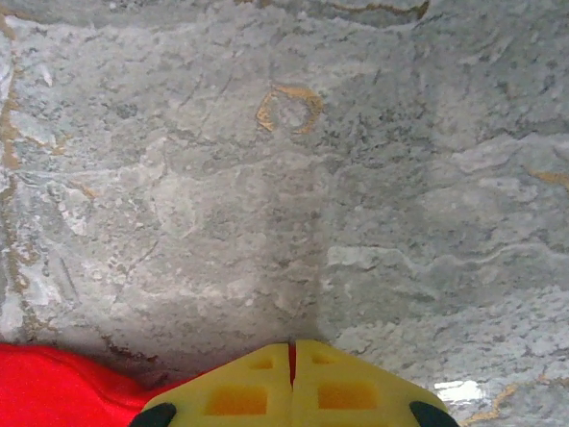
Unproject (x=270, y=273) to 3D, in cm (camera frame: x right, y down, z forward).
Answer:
(-0.3, 1.5, 9.2)

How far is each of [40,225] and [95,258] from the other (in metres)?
0.018

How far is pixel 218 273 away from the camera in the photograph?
0.095m

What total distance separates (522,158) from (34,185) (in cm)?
11.8

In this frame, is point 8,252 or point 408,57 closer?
point 408,57

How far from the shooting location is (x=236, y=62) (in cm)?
8.3

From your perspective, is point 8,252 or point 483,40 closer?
point 483,40

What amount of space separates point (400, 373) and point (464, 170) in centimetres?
5.1

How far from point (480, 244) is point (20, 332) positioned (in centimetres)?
13.0

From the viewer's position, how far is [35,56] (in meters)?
0.092

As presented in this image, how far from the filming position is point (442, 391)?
0.090 meters

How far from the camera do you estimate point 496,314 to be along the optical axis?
83 mm

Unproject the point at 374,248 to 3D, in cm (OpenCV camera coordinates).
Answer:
(2.1, 0.8, 8.6)

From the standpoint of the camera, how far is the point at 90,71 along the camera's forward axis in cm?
9.0

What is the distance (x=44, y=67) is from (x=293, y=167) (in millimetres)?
66

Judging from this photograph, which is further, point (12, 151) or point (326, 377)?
point (12, 151)

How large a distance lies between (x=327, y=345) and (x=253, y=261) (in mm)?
27

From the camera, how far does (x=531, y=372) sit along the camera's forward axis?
0.277 feet

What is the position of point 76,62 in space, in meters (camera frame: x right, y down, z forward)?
(-0.050, -0.036, 0.090)

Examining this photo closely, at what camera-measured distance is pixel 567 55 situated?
7.0cm

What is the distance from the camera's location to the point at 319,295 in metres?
0.091
